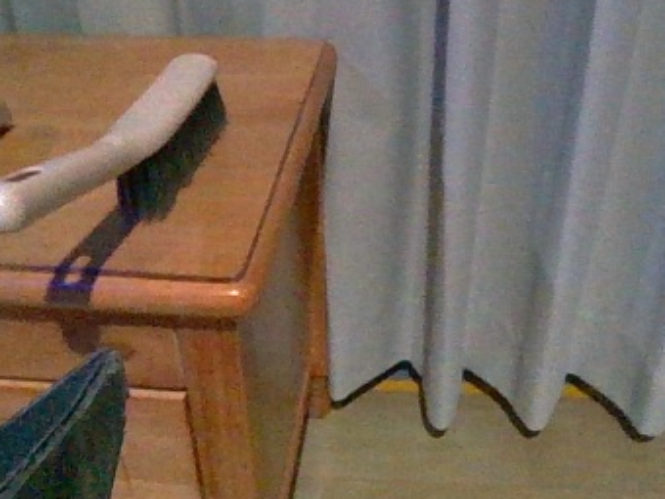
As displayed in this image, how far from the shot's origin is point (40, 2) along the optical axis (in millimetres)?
791

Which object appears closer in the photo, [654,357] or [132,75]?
[132,75]

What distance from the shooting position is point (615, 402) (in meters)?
1.040

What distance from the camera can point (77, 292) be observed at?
0.456 meters

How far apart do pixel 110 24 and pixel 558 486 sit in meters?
0.739

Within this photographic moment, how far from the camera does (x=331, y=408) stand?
1.066 m

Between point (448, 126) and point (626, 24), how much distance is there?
18.9 cm

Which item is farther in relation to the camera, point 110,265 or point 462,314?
point 462,314

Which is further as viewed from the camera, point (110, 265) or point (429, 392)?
point (429, 392)

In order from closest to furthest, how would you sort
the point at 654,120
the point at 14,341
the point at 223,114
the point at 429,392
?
1. the point at 14,341
2. the point at 223,114
3. the point at 654,120
4. the point at 429,392

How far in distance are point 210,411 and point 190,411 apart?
1.4 centimetres

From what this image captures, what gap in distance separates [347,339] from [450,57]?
1.354ft

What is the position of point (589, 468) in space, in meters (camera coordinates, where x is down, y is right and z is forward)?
(0.274, 0.322, 0.973)

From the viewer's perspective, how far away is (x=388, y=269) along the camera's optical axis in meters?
0.943

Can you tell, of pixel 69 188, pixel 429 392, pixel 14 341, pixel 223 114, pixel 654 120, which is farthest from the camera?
pixel 429 392

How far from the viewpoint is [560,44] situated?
73.9cm

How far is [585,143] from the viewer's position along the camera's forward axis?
0.757 m

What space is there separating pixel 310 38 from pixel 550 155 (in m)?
0.280

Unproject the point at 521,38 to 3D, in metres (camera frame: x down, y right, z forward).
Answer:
(-0.205, 0.183, 0.736)

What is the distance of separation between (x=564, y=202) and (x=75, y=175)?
21.76 inches

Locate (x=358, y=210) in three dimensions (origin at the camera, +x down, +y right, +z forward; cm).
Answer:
(-4.5, 3.1, 88.6)

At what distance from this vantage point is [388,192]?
878 mm

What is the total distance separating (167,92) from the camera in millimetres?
523
